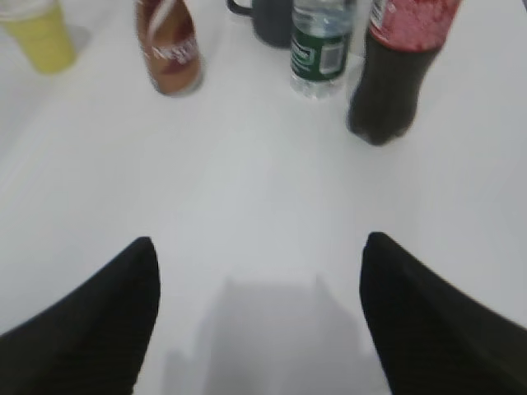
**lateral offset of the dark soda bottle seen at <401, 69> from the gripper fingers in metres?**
Right: 0.105m.

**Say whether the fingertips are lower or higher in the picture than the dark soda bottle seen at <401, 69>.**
Lower.

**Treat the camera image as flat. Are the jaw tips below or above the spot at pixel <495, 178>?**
Below.

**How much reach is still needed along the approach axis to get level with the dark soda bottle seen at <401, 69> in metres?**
0.197m.

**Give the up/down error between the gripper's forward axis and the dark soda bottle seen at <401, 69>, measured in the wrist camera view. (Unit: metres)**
Up: 0.026m.

